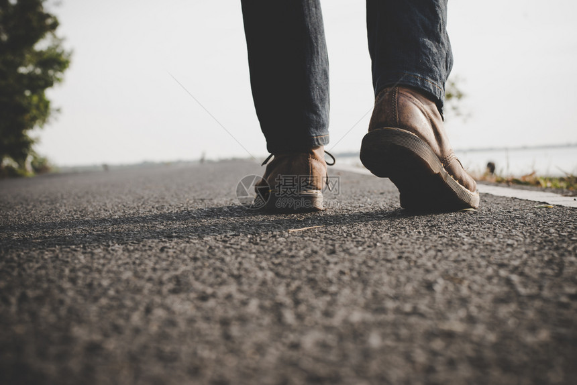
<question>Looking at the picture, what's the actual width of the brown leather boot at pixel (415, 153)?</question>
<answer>It's about 10.6 centimeters across.</answer>
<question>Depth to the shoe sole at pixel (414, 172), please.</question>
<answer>Depth: 54.4 centimeters.</answer>
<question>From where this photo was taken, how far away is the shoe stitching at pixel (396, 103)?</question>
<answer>Close to 55.3 centimeters.</answer>
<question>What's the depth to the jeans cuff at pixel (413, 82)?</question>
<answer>Looks like 56.5 centimeters.</answer>
